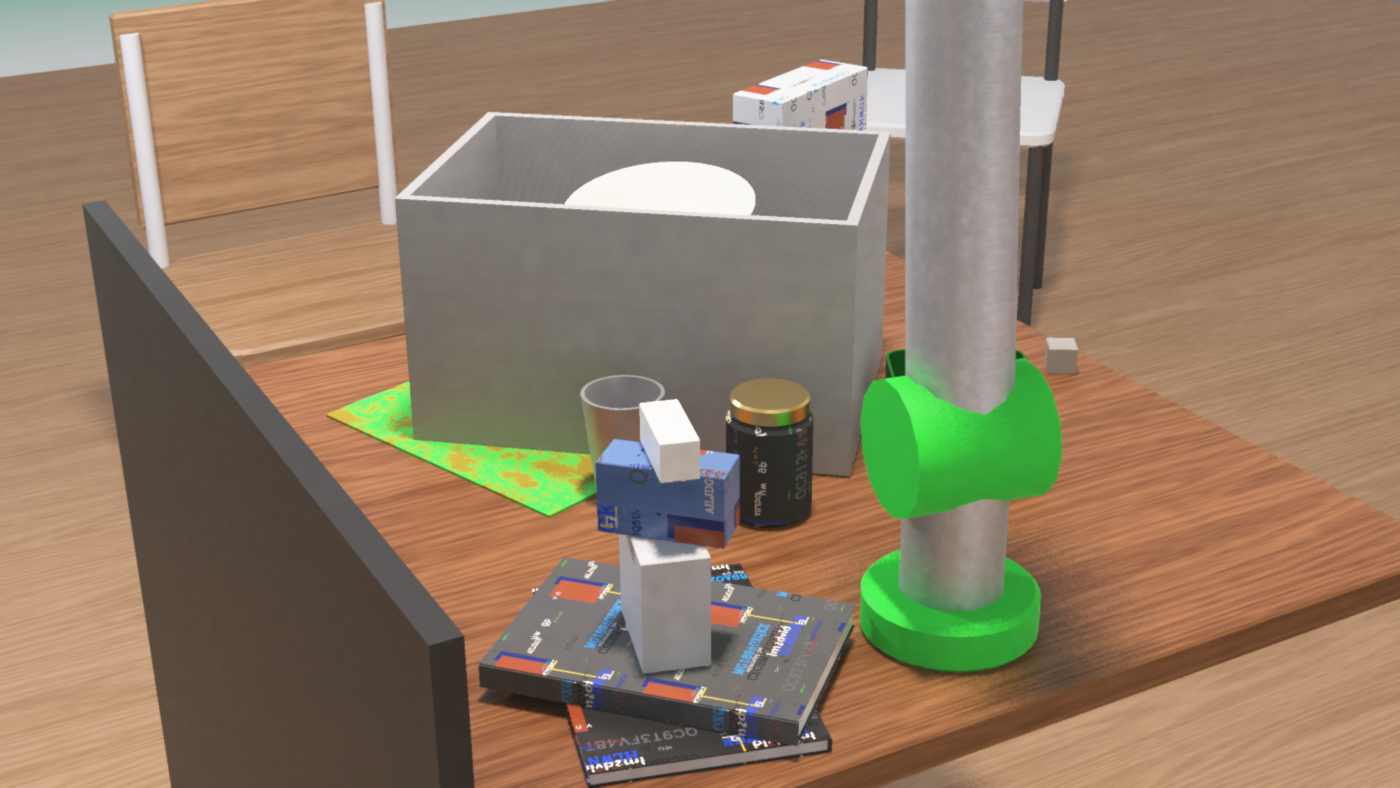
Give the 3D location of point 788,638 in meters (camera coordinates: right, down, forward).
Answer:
(0.060, 0.166, 1.251)

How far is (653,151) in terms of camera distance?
171.1cm

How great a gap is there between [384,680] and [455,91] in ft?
15.063

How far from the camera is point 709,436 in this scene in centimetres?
153.9

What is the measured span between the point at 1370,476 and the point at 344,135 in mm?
1824

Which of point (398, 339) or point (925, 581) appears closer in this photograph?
point (925, 581)

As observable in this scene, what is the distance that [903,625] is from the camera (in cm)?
126.1

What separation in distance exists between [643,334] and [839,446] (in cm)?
18.6

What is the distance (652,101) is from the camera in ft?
17.636

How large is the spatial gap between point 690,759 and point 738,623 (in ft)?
0.449

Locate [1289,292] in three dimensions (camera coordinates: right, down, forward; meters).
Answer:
(1.269, -0.219, 3.960)

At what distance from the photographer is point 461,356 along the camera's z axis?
1.553m

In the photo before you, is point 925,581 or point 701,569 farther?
point 925,581

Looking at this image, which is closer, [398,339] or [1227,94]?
[398,339]

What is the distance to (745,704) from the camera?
1.180 metres

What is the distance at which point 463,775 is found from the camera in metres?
1.007

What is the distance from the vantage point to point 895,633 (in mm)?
1267
